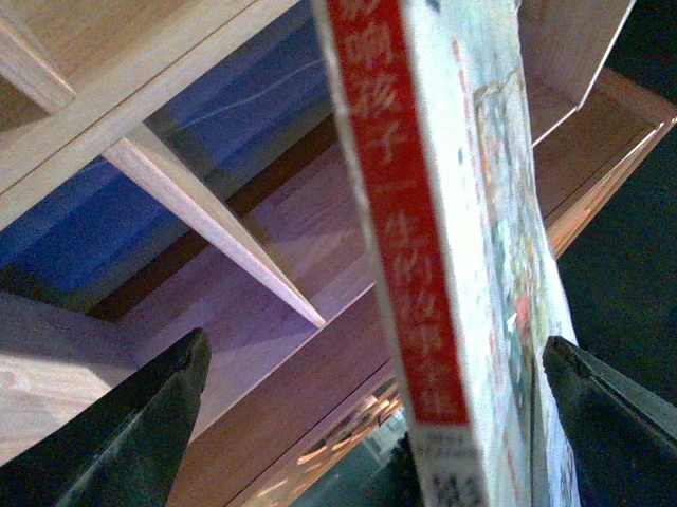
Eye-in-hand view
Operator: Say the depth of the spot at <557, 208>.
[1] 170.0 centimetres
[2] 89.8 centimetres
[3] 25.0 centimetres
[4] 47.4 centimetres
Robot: [2] 89.8 centimetres
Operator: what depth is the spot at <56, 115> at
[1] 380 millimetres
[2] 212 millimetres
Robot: [2] 212 millimetres
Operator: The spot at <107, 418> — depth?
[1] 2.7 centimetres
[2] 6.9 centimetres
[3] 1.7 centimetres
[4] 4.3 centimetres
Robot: [2] 6.9 centimetres
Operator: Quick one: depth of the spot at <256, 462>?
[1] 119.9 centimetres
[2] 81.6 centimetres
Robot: [2] 81.6 centimetres
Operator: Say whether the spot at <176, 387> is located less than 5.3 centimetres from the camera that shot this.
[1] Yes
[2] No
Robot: [2] No
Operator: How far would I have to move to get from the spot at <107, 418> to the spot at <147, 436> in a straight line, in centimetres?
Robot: 0.9 centimetres
